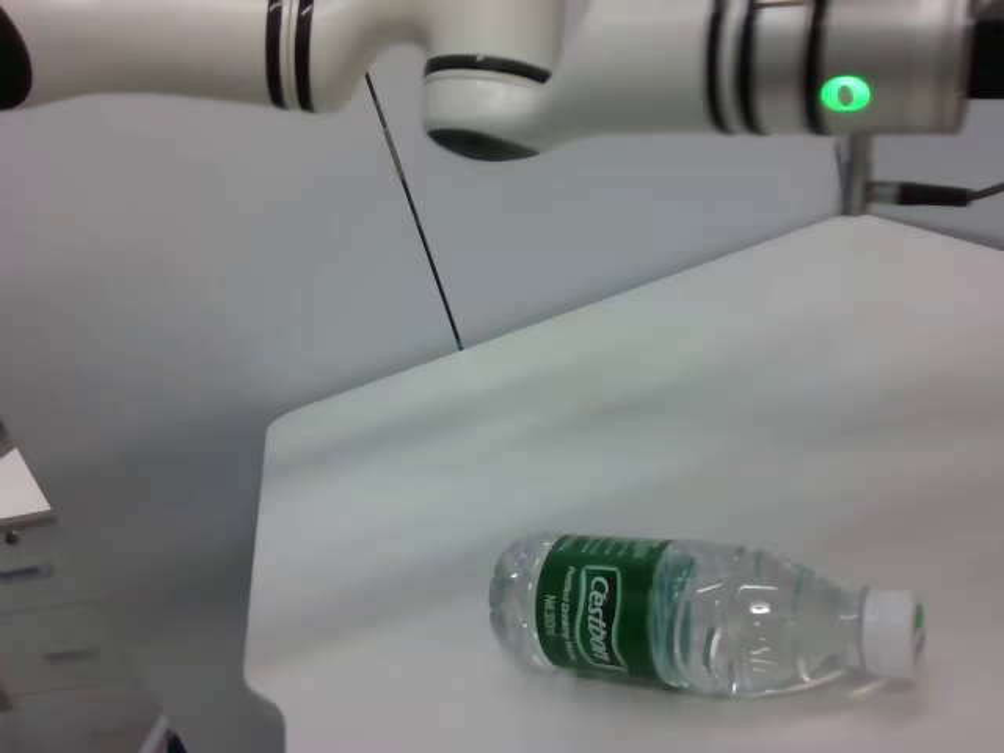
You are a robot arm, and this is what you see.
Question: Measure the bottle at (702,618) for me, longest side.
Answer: 7.0 inches.

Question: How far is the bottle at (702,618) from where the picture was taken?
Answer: 15.0 inches.

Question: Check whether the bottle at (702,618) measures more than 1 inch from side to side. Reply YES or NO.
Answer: YES.

